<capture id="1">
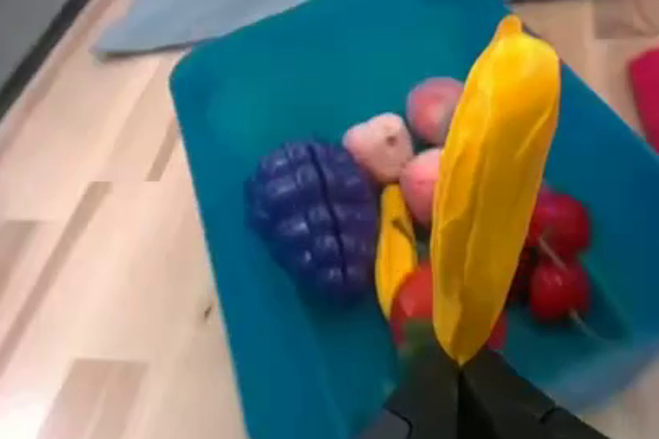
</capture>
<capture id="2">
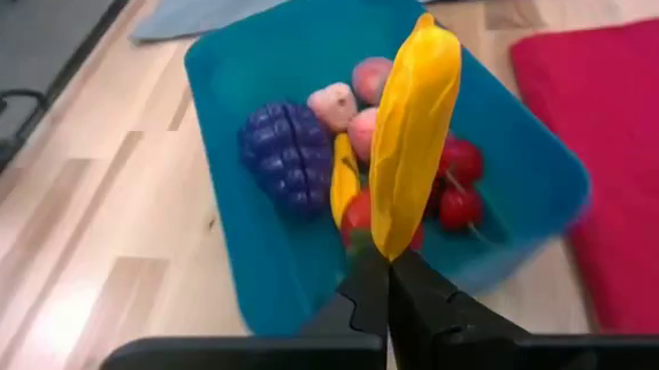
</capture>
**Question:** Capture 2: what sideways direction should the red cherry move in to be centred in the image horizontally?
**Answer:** left

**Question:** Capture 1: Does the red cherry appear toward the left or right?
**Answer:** right

